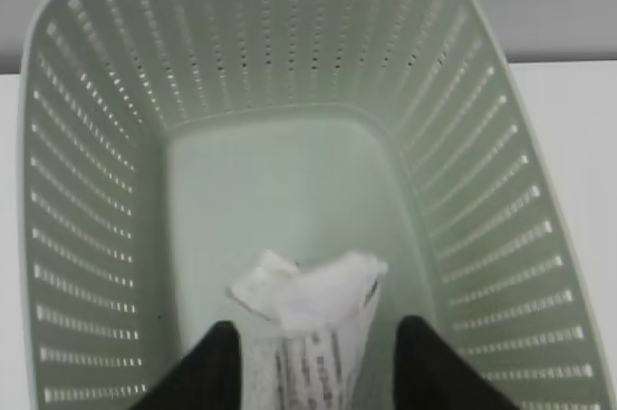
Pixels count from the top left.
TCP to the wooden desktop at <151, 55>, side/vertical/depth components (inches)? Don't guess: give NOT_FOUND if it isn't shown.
NOT_FOUND
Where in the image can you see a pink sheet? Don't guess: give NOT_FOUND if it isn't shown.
NOT_FOUND
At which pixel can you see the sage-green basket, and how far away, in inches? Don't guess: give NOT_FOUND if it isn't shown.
<102, 167>, 7.5 inches
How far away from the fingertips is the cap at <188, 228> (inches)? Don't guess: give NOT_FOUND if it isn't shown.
NOT_FOUND
